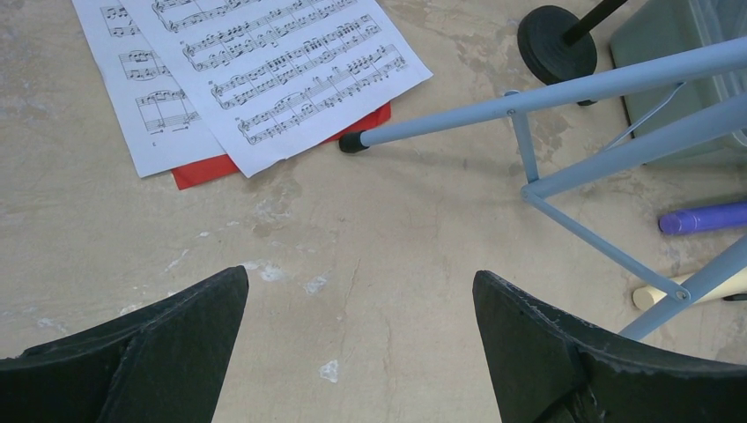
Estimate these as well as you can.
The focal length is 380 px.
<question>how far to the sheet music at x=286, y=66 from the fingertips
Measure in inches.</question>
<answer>approx. 10.4 in</answer>
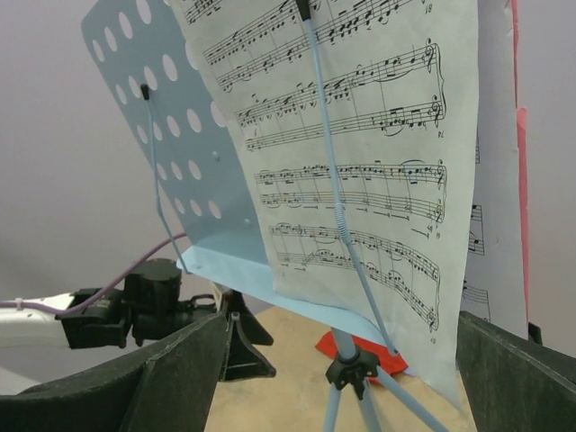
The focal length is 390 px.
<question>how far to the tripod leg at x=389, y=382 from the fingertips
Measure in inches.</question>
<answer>approx. 13.9 in</answer>
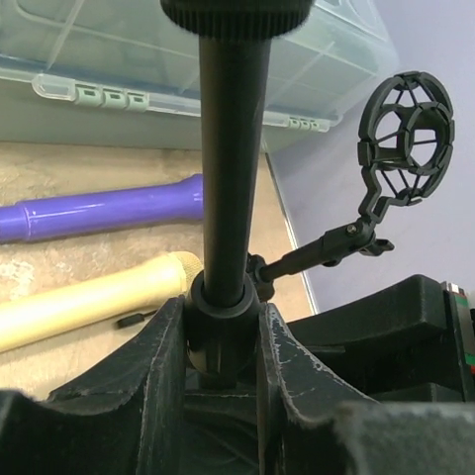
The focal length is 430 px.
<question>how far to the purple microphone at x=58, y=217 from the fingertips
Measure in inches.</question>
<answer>approx. 9.4 in</answer>
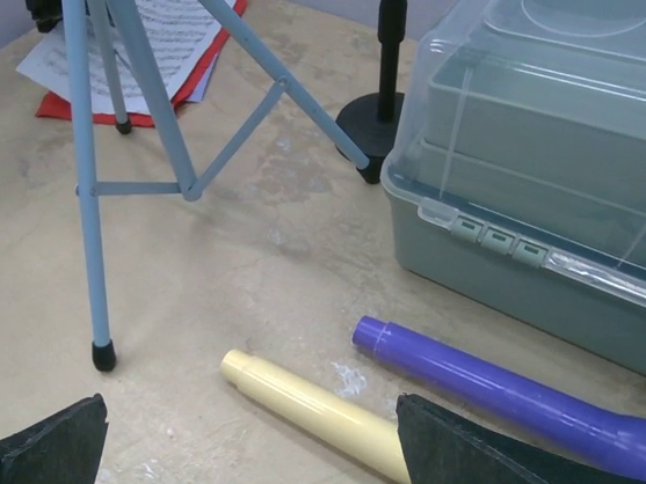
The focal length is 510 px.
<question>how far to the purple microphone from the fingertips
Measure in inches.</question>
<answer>approx. 11.1 in</answer>
